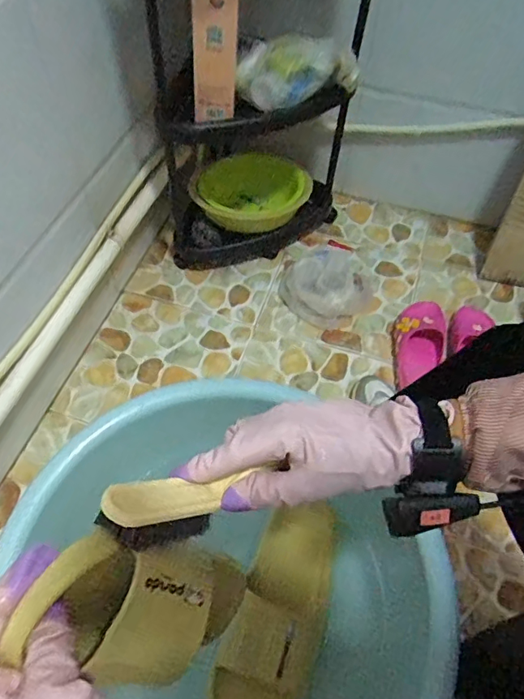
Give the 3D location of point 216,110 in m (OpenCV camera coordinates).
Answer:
(-0.075, -0.391, 0.822)

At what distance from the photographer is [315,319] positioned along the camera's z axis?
99.1 centimetres

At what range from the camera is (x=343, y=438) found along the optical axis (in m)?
0.38

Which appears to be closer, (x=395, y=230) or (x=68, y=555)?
(x=68, y=555)

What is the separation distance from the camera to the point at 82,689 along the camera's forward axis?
25.9 centimetres

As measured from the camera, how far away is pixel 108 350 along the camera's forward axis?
39.21 inches

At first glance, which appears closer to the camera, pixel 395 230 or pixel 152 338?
pixel 152 338

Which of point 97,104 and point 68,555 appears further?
point 97,104

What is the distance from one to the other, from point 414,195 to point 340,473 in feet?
3.02

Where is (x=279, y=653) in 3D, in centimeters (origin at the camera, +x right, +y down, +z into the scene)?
(1.8, 30.6, 50.6)

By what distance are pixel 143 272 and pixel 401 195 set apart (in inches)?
23.68

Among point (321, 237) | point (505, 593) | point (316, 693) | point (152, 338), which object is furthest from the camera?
point (321, 237)

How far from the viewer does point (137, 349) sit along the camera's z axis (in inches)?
39.19

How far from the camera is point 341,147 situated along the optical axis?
3.454 feet

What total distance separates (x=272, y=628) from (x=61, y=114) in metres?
0.74

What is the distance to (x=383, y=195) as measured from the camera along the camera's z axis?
3.789 ft

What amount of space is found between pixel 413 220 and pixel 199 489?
946 millimetres

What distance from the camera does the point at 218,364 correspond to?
1.00m

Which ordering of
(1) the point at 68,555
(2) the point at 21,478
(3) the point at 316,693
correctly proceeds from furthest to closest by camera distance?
(2) the point at 21,478
(3) the point at 316,693
(1) the point at 68,555

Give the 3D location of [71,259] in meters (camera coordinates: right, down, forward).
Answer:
(-0.337, -0.160, 0.892)

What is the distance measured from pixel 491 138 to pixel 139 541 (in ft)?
3.12

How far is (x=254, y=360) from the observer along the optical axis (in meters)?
0.99

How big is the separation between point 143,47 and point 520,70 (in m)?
0.81
